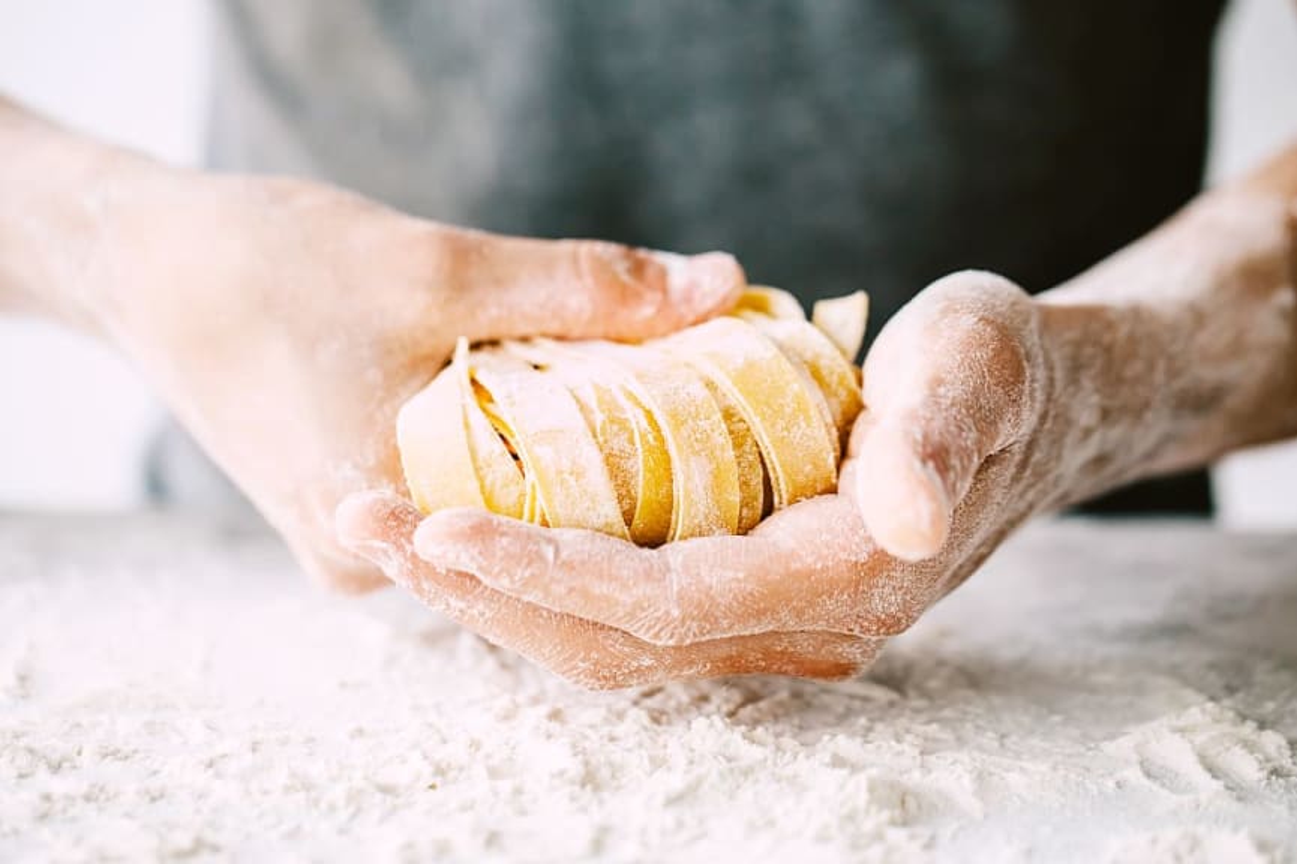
Q1. What is the length of the dough at its widest or tallest, whichever is longer?
A. 10.5 centimetres
B. 6.6 centimetres
A1. A.

